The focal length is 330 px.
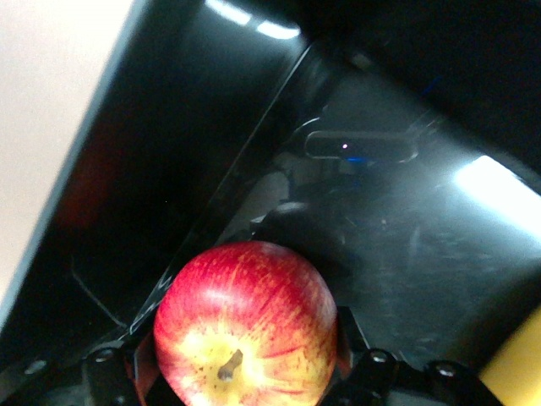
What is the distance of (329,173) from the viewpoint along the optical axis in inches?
6.43

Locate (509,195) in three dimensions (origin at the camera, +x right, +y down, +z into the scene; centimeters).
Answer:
(10.5, -0.5, 14.4)

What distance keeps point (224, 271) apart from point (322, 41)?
0.114m

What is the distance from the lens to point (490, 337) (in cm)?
15.6

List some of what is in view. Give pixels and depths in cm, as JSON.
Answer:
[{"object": "red-yellow apple", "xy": [245, 325], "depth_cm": 11.4}]

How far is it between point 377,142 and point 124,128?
0.111 meters

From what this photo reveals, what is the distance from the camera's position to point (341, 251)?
0.554 feet

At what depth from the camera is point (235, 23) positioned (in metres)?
0.100

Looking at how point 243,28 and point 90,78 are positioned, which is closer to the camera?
point 243,28

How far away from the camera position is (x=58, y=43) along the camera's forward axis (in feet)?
0.642

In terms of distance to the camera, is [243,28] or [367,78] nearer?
[243,28]

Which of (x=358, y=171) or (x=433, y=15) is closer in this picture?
(x=433, y=15)

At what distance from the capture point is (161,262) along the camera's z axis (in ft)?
0.585

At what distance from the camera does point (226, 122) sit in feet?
0.449

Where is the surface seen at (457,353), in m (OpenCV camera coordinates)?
(0.092, 0.073, 0.162)

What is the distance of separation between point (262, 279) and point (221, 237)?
71 millimetres

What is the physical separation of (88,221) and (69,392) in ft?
0.174

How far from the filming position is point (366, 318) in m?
0.171
